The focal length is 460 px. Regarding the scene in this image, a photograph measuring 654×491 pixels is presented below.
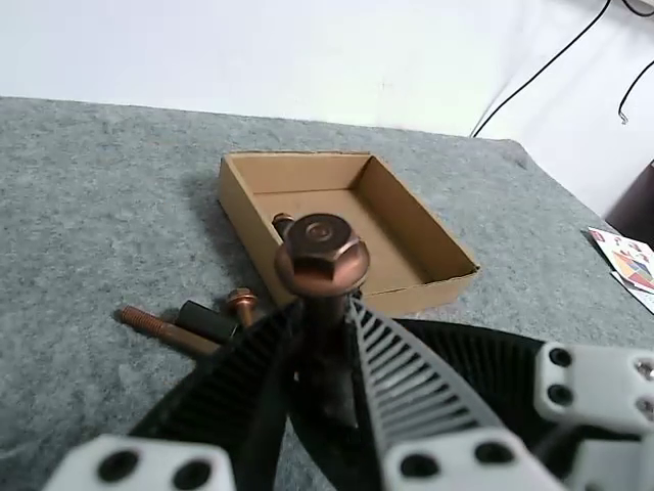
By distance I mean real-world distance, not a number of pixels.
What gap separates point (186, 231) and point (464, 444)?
28.6 centimetres

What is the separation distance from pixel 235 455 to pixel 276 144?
0.403 m

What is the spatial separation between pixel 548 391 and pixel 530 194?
0.478 meters

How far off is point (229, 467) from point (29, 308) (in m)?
0.226

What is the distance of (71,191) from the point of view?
0.324 metres

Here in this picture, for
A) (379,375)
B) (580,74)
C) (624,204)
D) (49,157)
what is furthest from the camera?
(624,204)

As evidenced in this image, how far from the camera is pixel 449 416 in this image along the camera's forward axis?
0.086m

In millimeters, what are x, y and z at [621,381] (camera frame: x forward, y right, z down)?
(144, 92, 41)

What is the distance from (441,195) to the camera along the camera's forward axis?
498 millimetres

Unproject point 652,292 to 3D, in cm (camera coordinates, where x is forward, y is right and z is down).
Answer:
(49.2, 34.8, 4.7)

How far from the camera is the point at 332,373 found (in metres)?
0.123

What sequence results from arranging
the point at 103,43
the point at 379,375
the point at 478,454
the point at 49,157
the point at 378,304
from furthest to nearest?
the point at 103,43 → the point at 49,157 → the point at 378,304 → the point at 379,375 → the point at 478,454

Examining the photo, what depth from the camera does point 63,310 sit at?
0.257 meters

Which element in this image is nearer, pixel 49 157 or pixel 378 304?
pixel 378 304

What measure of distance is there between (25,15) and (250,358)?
0.381 m

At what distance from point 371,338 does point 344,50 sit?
45.1 cm

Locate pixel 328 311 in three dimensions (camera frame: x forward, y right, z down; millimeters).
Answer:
(117, 0, 16)

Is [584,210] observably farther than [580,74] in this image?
No

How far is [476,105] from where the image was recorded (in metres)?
0.648

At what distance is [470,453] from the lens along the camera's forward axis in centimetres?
7.5

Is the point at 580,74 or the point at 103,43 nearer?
the point at 103,43

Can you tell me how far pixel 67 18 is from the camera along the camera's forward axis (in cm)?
36.5

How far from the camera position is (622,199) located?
1051mm
